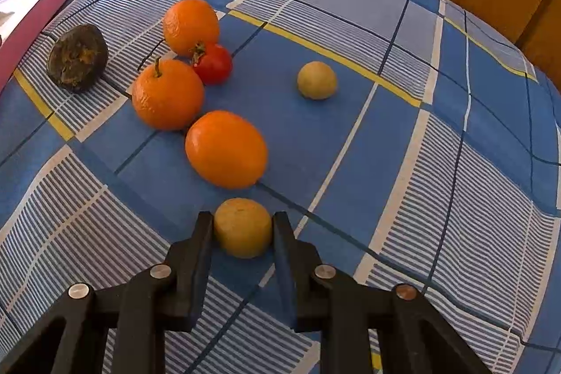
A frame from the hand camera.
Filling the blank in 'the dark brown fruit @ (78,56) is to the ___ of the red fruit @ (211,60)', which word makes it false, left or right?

right

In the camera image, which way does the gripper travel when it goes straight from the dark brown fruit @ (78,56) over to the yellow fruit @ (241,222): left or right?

right

